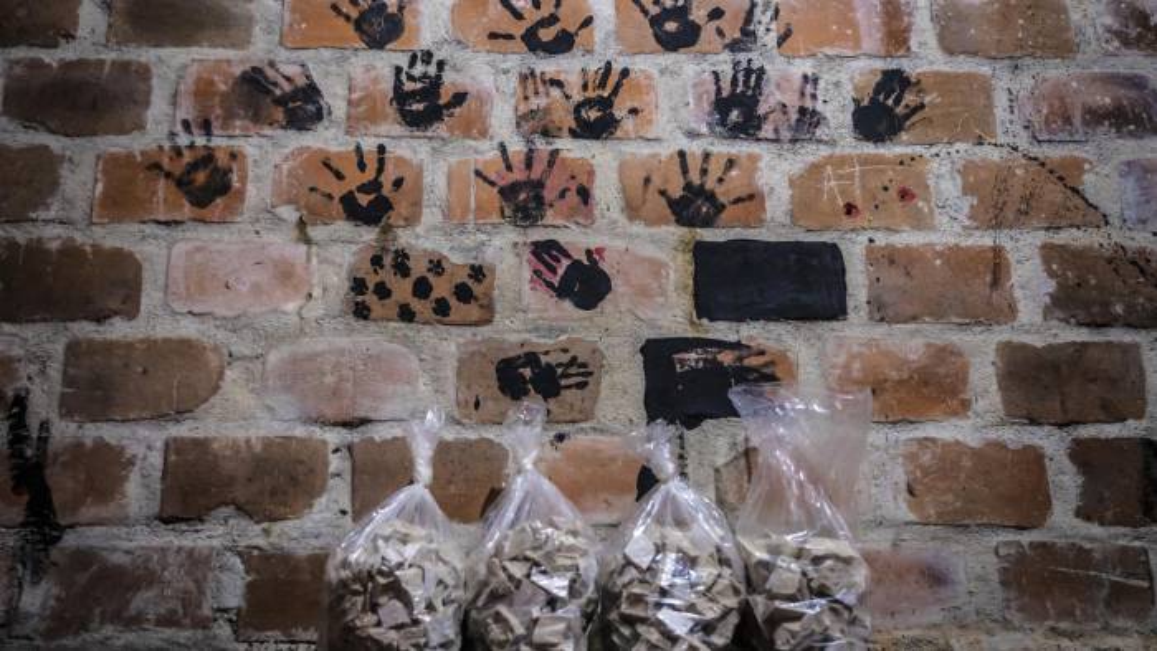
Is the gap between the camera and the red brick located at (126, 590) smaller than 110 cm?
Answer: no
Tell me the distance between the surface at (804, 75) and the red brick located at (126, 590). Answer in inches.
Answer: 45.2 in
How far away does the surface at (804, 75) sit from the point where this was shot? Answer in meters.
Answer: 1.837 m
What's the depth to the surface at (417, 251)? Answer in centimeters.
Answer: 176.0 cm
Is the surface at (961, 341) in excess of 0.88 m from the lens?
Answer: yes
